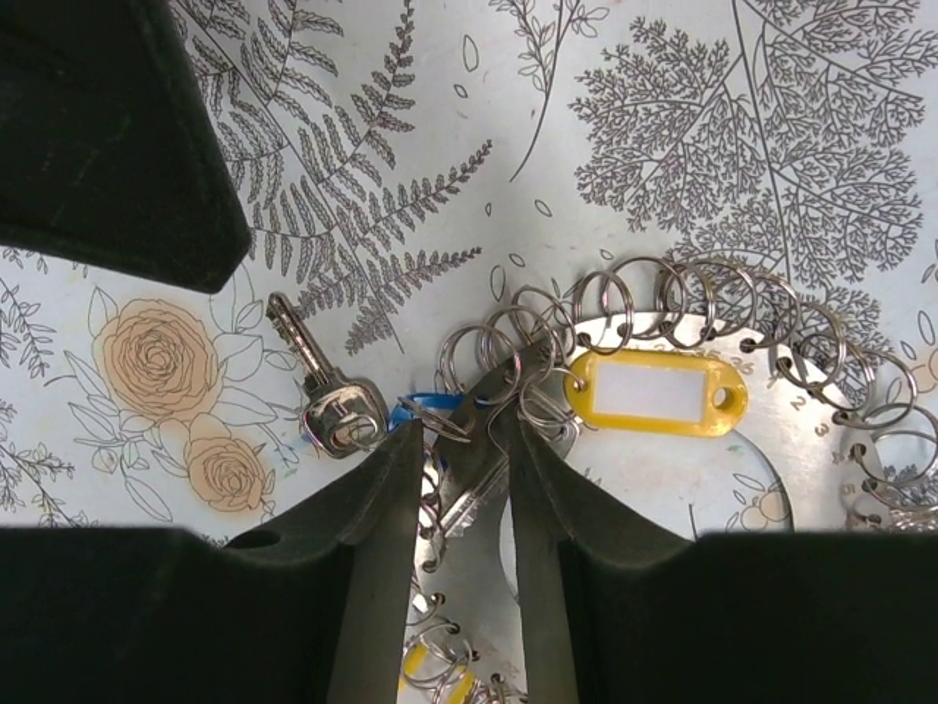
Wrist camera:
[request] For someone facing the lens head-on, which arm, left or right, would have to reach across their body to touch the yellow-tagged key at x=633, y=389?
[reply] right
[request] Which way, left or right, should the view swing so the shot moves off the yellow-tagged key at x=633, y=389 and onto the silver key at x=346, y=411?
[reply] left
